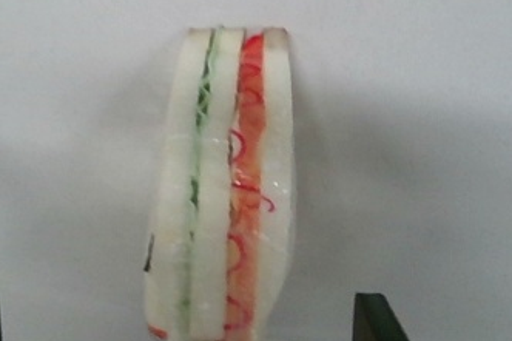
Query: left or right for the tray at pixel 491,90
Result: Right
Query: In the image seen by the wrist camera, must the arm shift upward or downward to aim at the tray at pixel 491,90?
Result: Up
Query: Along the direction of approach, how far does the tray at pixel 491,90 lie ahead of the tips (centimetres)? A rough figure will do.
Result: 12 cm
